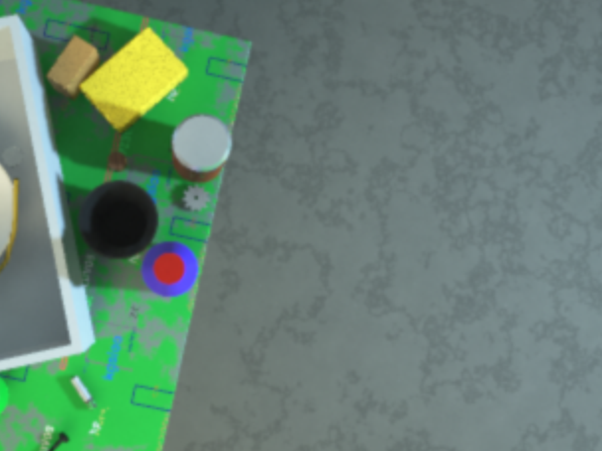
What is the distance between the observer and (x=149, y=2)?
1.578 m

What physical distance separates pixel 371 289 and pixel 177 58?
2.806 feet

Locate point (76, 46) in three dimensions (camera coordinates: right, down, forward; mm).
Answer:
(-268, -214, 854)

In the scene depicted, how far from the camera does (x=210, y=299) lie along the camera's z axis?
1561mm

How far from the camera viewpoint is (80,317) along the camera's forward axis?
2.657ft

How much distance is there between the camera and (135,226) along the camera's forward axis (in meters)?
0.910

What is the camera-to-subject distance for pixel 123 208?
909 millimetres

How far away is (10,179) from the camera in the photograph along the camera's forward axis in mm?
888

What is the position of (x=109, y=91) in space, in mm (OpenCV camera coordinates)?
(-234, -164, 883)

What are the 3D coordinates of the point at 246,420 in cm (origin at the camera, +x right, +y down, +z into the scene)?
(-11.5, 40.8, 155.8)

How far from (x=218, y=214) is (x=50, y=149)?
29.36 inches

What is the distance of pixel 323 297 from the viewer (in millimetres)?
1603

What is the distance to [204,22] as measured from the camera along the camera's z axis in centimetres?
159.6

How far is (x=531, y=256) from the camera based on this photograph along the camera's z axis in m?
1.689
